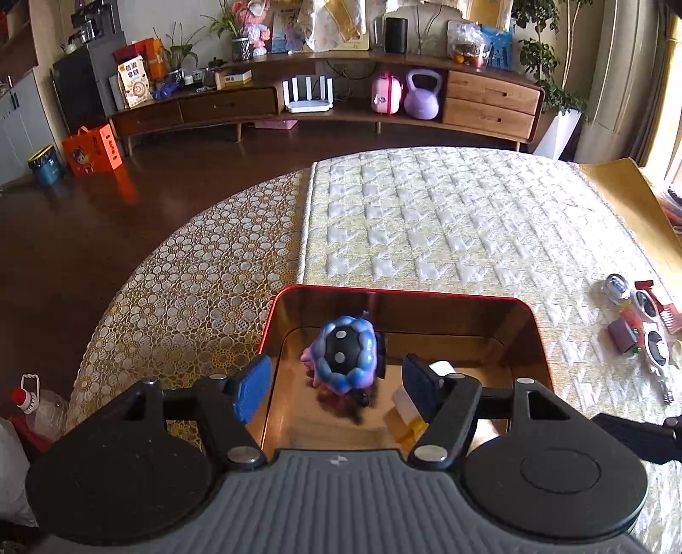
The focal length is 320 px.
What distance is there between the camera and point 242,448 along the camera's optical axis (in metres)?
0.061

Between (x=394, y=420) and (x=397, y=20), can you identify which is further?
(x=397, y=20)

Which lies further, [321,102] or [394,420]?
[321,102]

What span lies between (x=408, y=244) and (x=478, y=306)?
135 millimetres

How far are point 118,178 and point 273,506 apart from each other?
206.3 cm

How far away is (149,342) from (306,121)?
183.9 cm

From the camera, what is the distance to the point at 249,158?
58.93 inches

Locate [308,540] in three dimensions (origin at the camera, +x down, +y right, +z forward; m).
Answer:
(0.040, -0.004, 0.038)

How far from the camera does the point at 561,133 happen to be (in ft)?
4.136

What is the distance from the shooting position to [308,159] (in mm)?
1461

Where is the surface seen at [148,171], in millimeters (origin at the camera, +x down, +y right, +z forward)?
(-638, -1070, 1502)

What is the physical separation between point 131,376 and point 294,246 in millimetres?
210

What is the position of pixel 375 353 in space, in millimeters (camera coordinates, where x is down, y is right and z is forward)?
(42, 24, 193)

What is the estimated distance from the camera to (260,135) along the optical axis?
1682mm

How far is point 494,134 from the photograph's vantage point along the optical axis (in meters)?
1.364

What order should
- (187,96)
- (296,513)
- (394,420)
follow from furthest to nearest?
(187,96)
(394,420)
(296,513)

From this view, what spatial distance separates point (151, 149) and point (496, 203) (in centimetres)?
208.1

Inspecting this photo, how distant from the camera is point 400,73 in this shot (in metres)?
1.325

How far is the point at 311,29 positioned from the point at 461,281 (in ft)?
5.359

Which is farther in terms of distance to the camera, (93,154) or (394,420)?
(93,154)

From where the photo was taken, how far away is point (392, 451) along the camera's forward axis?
0.060 metres

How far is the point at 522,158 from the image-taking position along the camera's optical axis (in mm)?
485

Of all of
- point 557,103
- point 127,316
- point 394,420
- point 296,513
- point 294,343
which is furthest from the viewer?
point 557,103
